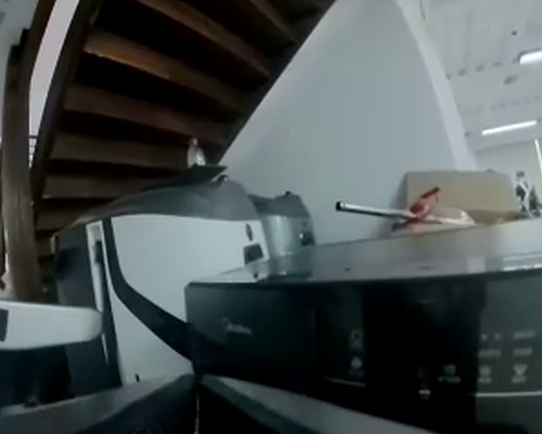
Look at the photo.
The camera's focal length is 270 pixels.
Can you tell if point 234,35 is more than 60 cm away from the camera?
yes
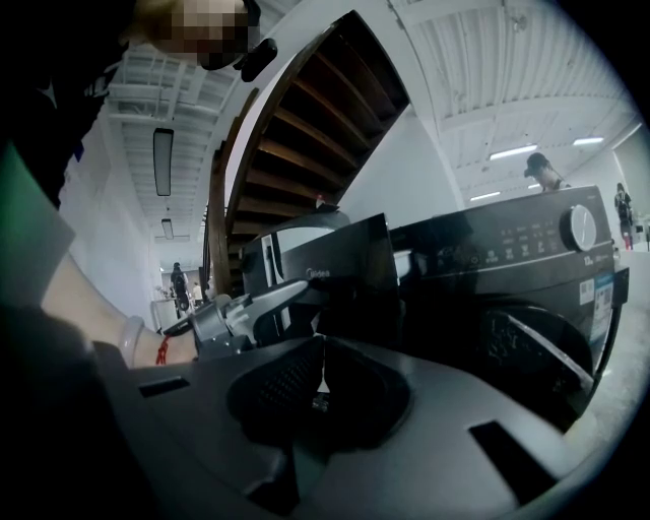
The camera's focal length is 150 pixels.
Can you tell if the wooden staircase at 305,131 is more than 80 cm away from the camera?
yes
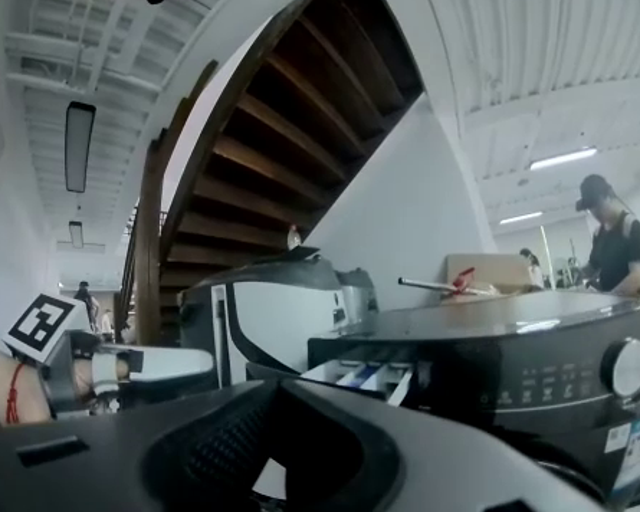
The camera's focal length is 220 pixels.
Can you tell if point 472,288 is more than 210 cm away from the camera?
no
